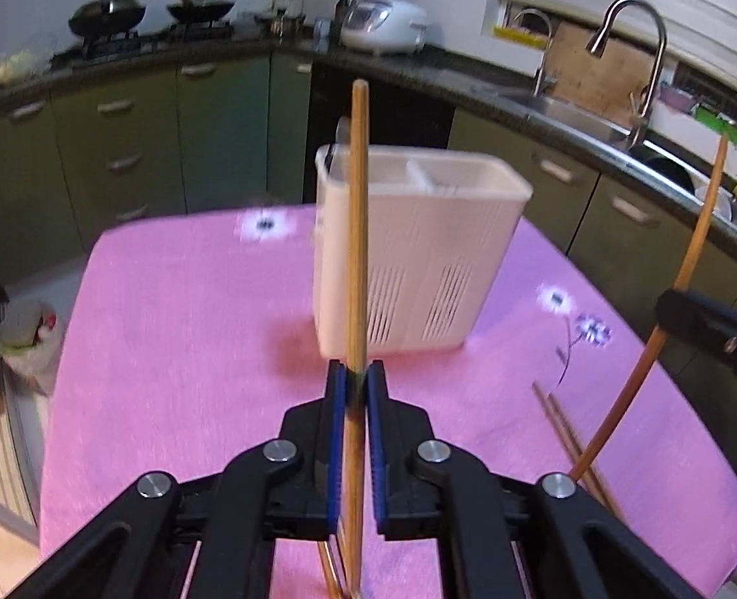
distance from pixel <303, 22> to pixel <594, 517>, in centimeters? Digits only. 212.8
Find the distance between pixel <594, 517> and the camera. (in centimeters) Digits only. 5.6
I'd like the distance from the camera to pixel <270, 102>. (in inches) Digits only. 58.1
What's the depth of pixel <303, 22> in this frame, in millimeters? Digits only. 1618
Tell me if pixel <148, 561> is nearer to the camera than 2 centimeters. No
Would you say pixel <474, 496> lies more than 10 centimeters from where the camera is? No
